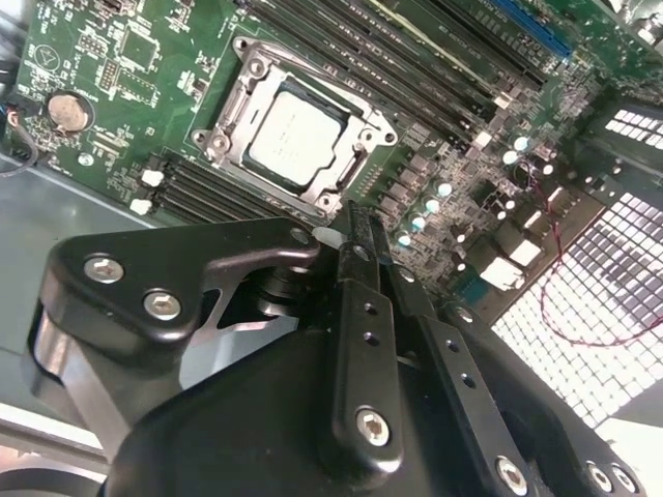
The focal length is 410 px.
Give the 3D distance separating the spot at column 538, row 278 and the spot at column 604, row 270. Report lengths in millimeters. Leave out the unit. 41
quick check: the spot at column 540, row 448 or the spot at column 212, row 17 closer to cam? spot at column 540, row 448
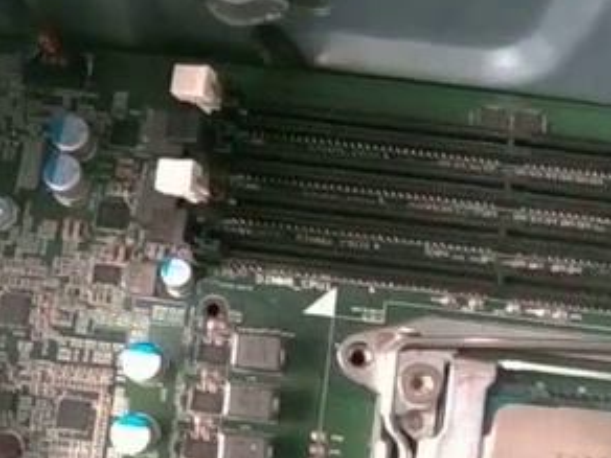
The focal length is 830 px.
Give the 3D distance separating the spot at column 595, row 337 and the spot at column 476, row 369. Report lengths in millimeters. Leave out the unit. 29
